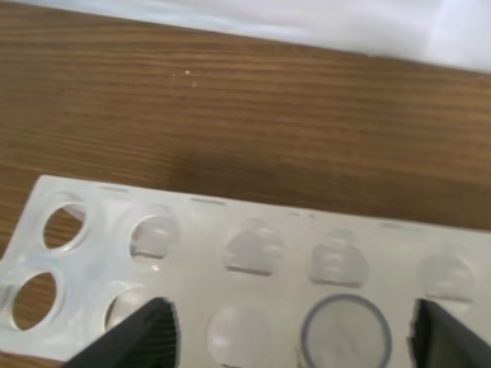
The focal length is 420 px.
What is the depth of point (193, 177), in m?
0.24
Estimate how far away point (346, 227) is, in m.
0.13
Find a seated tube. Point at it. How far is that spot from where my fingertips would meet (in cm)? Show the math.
Where the fingertips would meet: pixel (296, 320), depth ~ 9.8 cm
Seated tube: pixel (346, 343), depth ~ 11.8 cm
Ahead = object depth - fingertip depth = 11.8 - 9.8 = 2.0 cm
Right of the fingertips ~ 1.4 cm
Down from the fingertips ~ 1.3 cm
Distance = sqrt(ahead**2 + right**2 + down**2) = sqrt(2.0**2 + 1.4**2 + 1.3**2) = 2.8 cm
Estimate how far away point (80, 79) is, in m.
0.28
